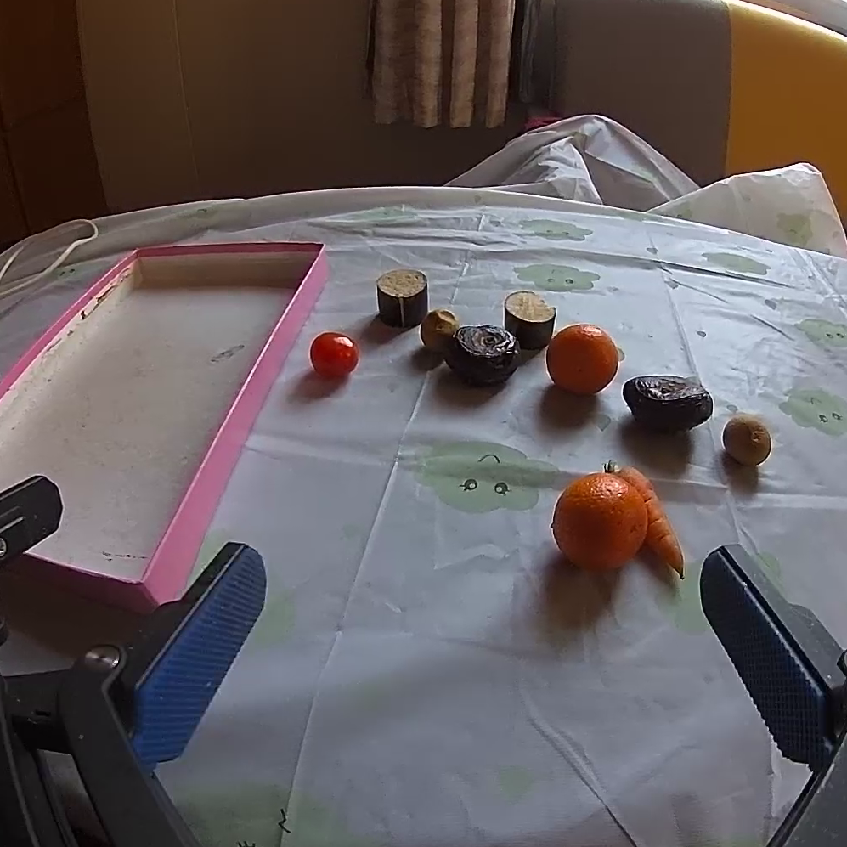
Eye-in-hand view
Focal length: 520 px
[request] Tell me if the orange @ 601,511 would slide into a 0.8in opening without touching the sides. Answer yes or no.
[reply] No.
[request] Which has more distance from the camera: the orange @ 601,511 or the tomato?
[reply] The tomato.
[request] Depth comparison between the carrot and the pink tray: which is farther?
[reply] The pink tray.
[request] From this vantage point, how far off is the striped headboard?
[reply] About 35.3in.
